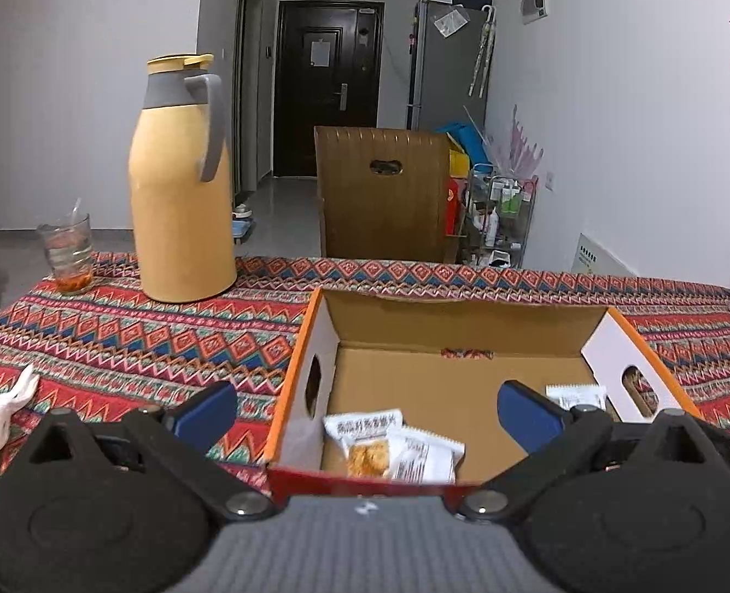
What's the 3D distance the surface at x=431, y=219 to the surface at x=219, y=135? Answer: 3 ft
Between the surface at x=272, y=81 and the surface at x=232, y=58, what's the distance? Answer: 4 ft
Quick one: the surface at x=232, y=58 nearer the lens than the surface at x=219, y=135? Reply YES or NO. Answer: NO
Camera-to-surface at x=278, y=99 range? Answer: 14 ft
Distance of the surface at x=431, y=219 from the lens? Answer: 4 ft
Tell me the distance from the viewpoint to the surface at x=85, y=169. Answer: 8 ft
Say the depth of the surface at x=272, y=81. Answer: 13 ft
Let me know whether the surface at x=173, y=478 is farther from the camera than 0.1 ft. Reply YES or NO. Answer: YES
